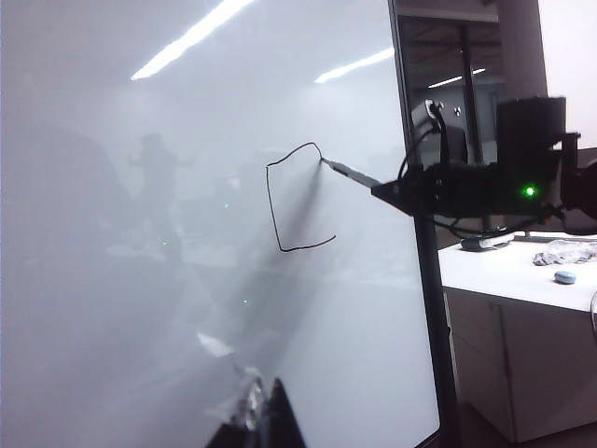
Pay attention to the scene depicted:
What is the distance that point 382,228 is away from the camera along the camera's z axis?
68.5cm

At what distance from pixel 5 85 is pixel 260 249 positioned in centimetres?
30.6

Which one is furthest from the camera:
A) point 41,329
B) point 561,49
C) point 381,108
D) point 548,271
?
point 561,49

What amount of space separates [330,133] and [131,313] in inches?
13.89

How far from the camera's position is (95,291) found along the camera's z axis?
1.360 feet

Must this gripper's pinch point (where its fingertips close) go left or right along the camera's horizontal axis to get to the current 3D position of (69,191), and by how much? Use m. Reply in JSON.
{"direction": "left", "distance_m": 0.210}

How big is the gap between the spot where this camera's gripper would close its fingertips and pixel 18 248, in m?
0.367

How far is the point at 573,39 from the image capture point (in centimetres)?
233.3

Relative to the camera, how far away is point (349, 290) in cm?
64.3

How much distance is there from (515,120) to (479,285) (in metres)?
1.018

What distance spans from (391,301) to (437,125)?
32.9cm

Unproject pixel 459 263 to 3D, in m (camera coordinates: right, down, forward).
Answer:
(0.569, 0.144, 1.580)

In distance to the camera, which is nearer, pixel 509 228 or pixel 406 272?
pixel 509 228

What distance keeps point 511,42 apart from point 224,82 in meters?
2.660

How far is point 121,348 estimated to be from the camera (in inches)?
17.06

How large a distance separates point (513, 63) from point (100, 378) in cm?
287.6

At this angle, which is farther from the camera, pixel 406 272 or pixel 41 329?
pixel 406 272

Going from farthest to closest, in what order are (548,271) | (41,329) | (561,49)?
(561,49), (548,271), (41,329)

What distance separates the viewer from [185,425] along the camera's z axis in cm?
48.4

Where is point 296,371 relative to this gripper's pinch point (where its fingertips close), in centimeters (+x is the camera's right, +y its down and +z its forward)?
(-0.5, 16.4, 48.8)

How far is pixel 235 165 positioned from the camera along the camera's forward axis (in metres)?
0.510

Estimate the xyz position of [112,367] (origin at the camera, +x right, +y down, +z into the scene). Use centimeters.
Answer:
(-19.5, 14.3, 42.8)

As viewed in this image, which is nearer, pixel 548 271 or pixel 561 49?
pixel 548 271

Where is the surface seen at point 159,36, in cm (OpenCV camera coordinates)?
(-15.3, -19.7, 44.5)

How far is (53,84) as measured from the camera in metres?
0.383

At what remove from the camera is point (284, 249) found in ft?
1.849

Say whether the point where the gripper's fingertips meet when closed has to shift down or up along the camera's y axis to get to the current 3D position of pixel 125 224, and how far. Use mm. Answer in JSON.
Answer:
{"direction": "up", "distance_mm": 39}
